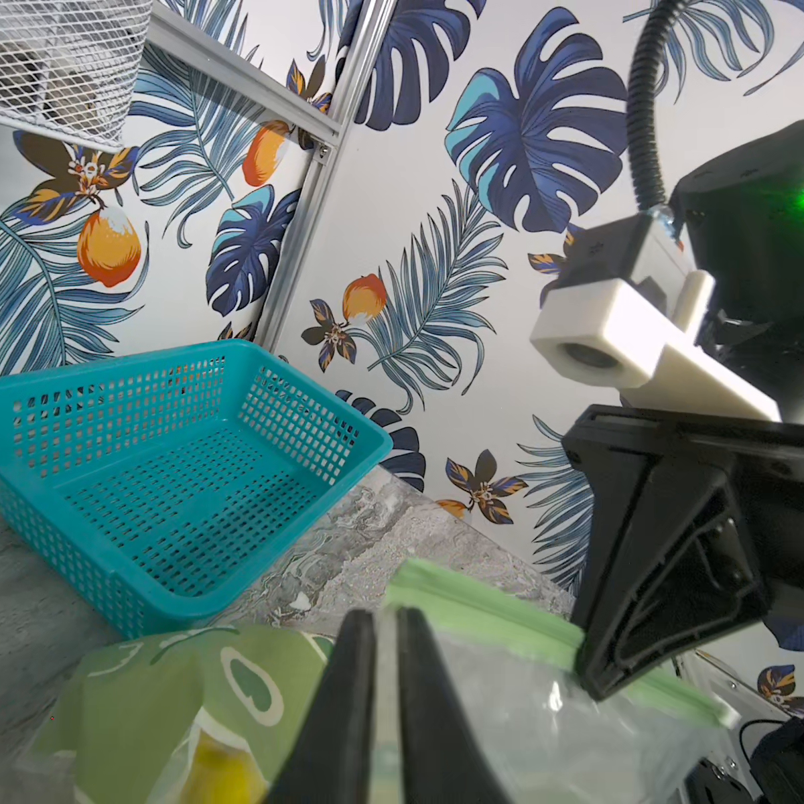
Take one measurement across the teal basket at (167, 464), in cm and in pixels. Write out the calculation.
Physical size ≈ 32.9 cm
Edges: (36, 551), (251, 344)
Size in pixels = √((251 - 36)² + (551 - 344)²) = 298 px
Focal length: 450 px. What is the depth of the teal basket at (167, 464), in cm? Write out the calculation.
Depth = focal length × physical size / size in pixels = 450 × 32.9 / 298 = 49.7 cm
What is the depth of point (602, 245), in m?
0.159
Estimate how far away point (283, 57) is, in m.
0.592
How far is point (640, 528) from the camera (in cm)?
17.3
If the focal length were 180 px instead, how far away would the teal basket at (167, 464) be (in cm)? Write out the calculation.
Depth = focal length × physical size / size in pixels = 180 × 32.9 / 298 = 19.9 cm
